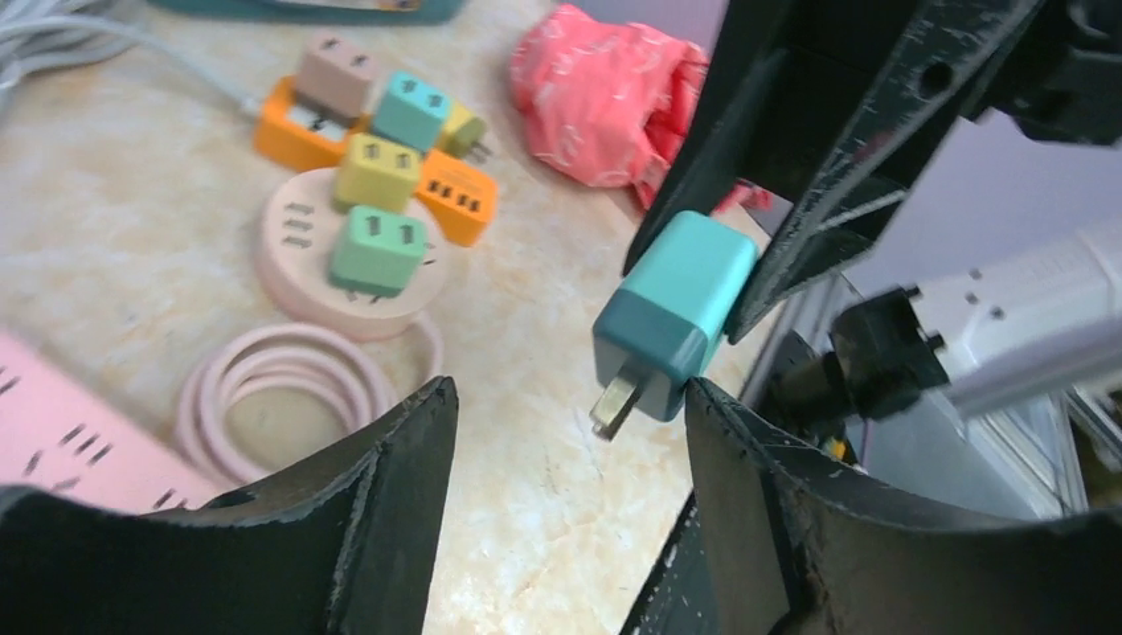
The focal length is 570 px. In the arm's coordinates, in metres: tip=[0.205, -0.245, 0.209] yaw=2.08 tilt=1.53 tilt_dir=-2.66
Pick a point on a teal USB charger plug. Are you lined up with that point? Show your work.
Teal USB charger plug: pixel (672, 307)
Going straight down, the gripper lands at: (570, 391)
Offset right in the image ≈ 0.010 m
Offset up in the image ≈ 0.010 m
Image right, in the arm's axes = (cos(yaw), sin(yaw)) = (cos(2.08), sin(2.08)) = (-0.487, 0.873)
Image up, in the arm's axes = (-sin(yaw), cos(yaw)) = (-0.873, -0.487)
Move = offset right × image right + offset up × image up = 0.010 × (-0.487, 0.873) + 0.010 × (-0.873, -0.487) = (-0.014, 0.004) m
Goal = tip + move = (0.205, -0.245) + (-0.014, 0.004) = (0.191, -0.241) m
Length of the move = √((-0.014)² + 0.004²) = 0.015 m
Lined up (within 0.02 m)? 0.015 < 0.02, so yes
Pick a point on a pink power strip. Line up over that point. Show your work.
Pink power strip: pixel (66, 443)
Going straight down, the gripper lands at: (570, 391)
Offset right in the image ≈ -0.131 m
Offset up in the image ≈ 0.018 m, after correcting for the viewing angle (in raw pixels, the point is below the landing spot)
Image right, in the arm's axes = (cos(yaw), sin(yaw)) = (cos(2.08), sin(2.08)) = (-0.487, 0.873)
Image up, in the arm's axes = (-sin(yaw), cos(yaw)) = (-0.873, -0.487)
Move = offset right × image right + offset up × image up = -0.131 × (-0.487, 0.873) + 0.018 × (-0.873, -0.487) = (0.048, -0.123) m
Goal = tip + move = (0.205, -0.245) + (0.048, -0.123) = (0.253, -0.368) m
Length of the move = √(0.048² + (-0.123)²) = 0.132 m
Lined up before moving (within 0.02 m)? 0.132 ≥ 0.02, so no
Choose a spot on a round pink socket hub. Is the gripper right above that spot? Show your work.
Round pink socket hub: pixel (294, 259)
Going straight down, the gripper lands at: (570, 391)
Offset right in the image ≈ -0.081 m
Offset up in the image ≈ 0.138 m
Image right, in the arm's axes = (cos(yaw), sin(yaw)) = (cos(2.08), sin(2.08)) = (-0.487, 0.873)
Image up, in the arm's axes = (-sin(yaw), cos(yaw)) = (-0.873, -0.487)
Move = offset right × image right + offset up × image up = -0.081 × (-0.487, 0.873) + 0.138 × (-0.873, -0.487) = (-0.081, -0.138) m
Goal = tip + move = (0.205, -0.245) + (-0.081, -0.138) = (0.124, -0.383) m
Length of the move = √((-0.081)² + (-0.138)²) = 0.160 m
Lined up (within 0.02 m)? 0.160 ≥ 0.02, so no
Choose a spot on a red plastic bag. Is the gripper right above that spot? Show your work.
Red plastic bag: pixel (609, 93)
Going straight down, the gripper lands at: (570, 391)
Offset right in the image ≈ 0.097 m
Offset up in the image ≈ 0.362 m
Image right, in the arm's axes = (cos(yaw), sin(yaw)) = (cos(2.08), sin(2.08)) = (-0.487, 0.873)
Image up, in the arm's axes = (-sin(yaw), cos(yaw)) = (-0.873, -0.487)
Move = offset right × image right + offset up × image up = 0.097 × (-0.487, 0.873) + 0.362 × (-0.873, -0.487) = (-0.363, -0.092) m
Goal = tip + move = (0.205, -0.245) + (-0.363, -0.092) = (-0.158, -0.337) m
Length of the move = √((-0.363)² + (-0.092)²) = 0.374 m
Lined up (within 0.02 m)? 0.374 ≥ 0.02, so no
